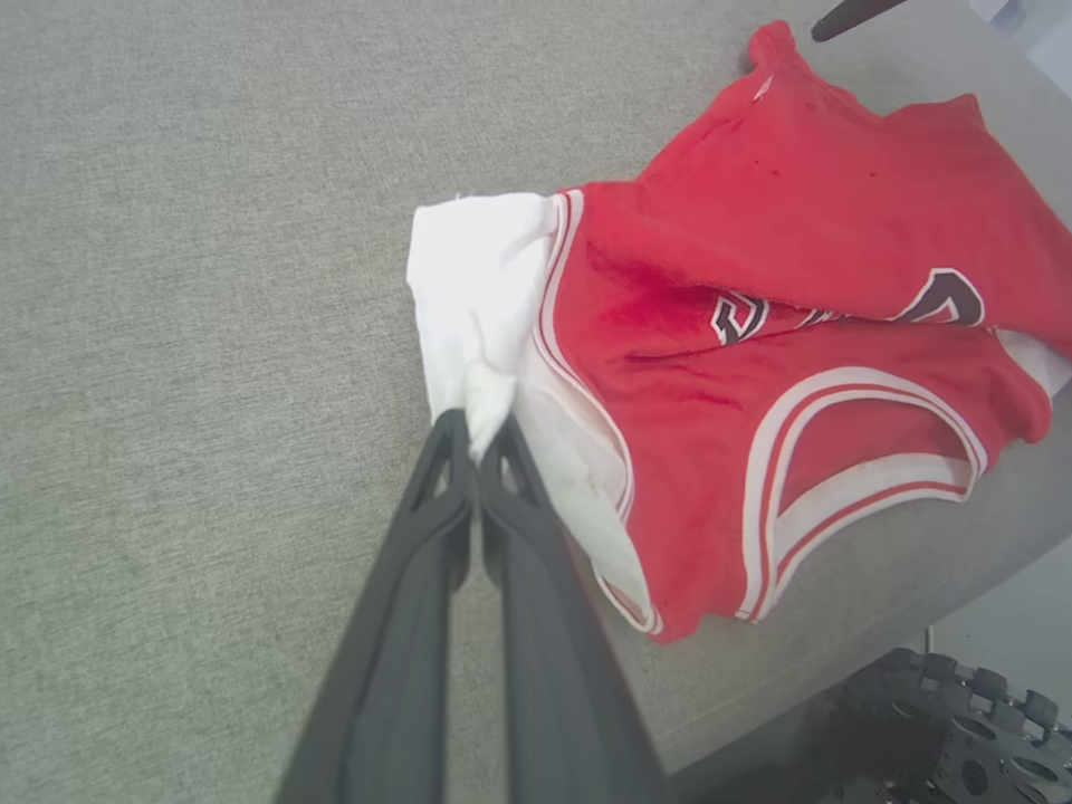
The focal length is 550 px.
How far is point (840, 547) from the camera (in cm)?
24.1
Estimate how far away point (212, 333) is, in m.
0.212
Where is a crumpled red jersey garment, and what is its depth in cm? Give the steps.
Location: (788, 334)
Opposite edges: (668, 143), (882, 508)
Size in the image = sqrt((882 - 668)^2 + (508 - 143)^2) = 423 px
Real size: about 20.8 cm
Distance from the camera = focal length * real size / size in the image = 550 * 20.8 / 423 = 27.0 cm
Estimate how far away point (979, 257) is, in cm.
26.4
